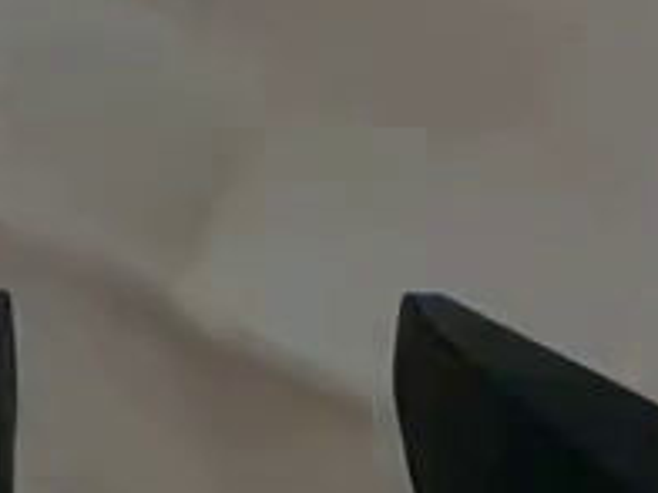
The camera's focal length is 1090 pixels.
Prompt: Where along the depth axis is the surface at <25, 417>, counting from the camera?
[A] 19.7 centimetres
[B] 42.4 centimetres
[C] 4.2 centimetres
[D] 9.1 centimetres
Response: A

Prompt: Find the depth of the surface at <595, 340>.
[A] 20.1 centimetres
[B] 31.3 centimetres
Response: A

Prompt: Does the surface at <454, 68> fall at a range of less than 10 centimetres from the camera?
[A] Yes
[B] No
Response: B

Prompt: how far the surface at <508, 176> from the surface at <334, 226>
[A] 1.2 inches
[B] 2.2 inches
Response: A

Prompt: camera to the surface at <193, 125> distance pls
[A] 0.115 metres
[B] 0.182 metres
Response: B

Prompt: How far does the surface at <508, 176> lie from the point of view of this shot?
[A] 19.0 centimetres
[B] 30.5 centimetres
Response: A

